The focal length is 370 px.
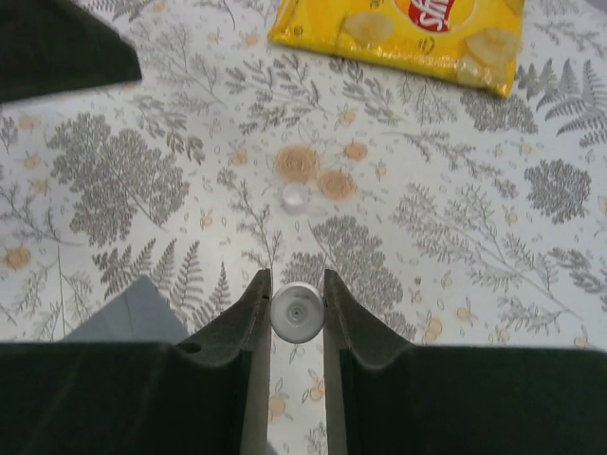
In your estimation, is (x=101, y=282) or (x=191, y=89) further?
(x=191, y=89)

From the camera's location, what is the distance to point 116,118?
14.10 inches

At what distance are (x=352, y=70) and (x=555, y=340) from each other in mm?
297

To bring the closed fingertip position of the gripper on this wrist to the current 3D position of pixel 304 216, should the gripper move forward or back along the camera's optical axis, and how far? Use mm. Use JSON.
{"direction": "forward", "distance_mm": 169}

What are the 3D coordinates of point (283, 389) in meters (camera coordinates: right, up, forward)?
(-0.004, -0.029, 0.068)

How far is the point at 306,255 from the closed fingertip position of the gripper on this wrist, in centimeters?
15.7

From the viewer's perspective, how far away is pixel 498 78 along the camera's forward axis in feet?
1.109

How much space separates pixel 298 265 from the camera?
30.4cm

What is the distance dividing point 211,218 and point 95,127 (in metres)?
0.155

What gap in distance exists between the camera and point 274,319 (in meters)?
0.095

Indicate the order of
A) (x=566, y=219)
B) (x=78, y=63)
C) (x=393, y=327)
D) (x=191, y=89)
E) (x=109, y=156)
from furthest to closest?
(x=191, y=89) > (x=109, y=156) > (x=566, y=219) > (x=393, y=327) > (x=78, y=63)

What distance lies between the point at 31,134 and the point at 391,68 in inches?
14.04

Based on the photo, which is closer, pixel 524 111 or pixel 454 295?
pixel 454 295

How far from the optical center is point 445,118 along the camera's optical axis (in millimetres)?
351

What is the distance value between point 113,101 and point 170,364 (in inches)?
15.78

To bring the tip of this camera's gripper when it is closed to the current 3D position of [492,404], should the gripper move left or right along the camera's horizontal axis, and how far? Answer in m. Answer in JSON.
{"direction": "right", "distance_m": 0.017}

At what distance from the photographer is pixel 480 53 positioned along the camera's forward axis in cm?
34.1

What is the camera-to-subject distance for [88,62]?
117 mm

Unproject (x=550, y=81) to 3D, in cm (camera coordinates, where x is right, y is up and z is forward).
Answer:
(24.3, 14.9, 36.3)

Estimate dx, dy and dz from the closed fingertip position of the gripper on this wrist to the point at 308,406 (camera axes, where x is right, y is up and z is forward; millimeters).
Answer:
(5, -105, 114)

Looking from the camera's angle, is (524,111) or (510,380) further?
(524,111)

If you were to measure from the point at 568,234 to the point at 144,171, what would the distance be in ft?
1.219

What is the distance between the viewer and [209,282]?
0.301 meters

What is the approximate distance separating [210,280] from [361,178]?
0.156m

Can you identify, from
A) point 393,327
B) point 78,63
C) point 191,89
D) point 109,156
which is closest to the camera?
point 78,63

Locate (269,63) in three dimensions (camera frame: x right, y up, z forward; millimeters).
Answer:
(-35, 170, 377)

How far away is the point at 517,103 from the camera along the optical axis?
0.354 m
